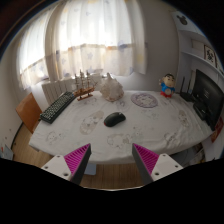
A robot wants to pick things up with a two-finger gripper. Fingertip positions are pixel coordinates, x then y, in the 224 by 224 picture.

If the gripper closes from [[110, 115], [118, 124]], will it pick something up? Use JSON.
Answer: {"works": true}

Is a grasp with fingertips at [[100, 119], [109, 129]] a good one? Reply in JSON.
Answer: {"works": false, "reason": "slips"}

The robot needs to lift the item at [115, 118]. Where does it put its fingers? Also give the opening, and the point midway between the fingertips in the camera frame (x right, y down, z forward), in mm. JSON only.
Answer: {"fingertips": [[105, 117], [115, 126]], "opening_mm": 90, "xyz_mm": [-10, 53, 469]}

